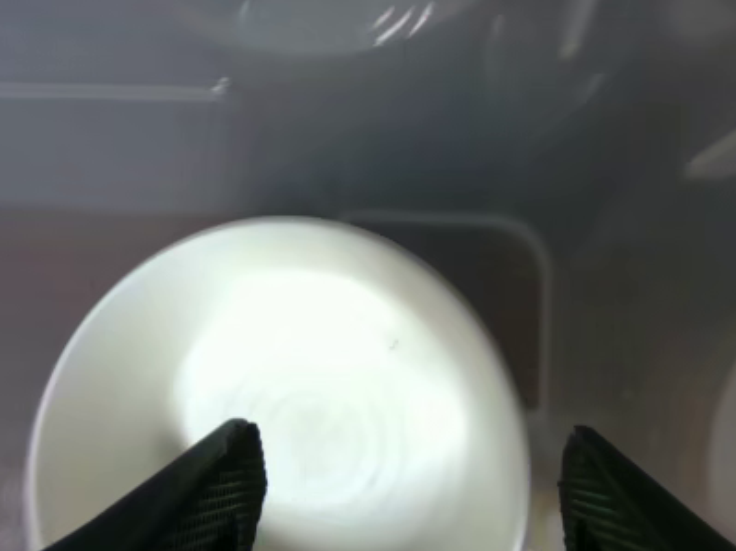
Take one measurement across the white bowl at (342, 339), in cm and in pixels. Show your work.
Real span ≈ 11.1 cm
Edges: (41, 404), (515, 404)
Apparent span = 515 − 41 = 474 px
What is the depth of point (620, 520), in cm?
7.0
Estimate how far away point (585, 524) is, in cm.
8.3
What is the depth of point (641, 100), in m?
0.222
